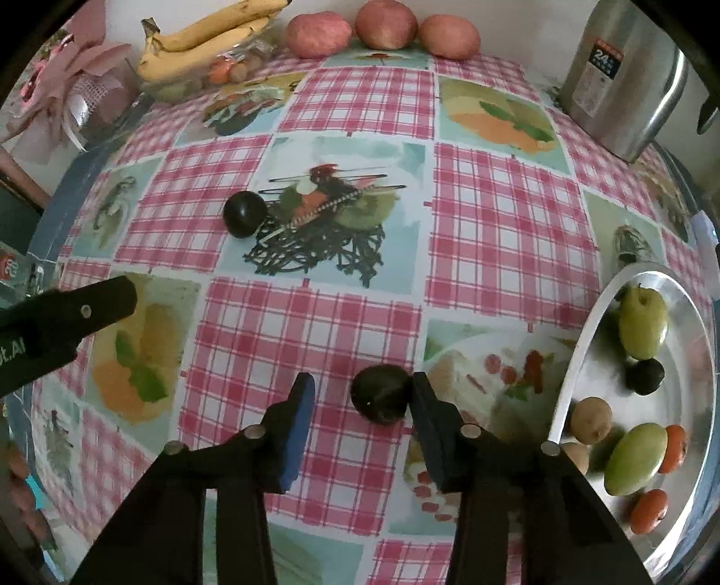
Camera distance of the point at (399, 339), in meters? 0.135 m.
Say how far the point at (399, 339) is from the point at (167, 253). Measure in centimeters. 16.9 cm.
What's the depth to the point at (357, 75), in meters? 0.201 m.
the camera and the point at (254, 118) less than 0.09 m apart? No.
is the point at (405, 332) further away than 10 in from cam No.
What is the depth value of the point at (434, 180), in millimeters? 158 mm.
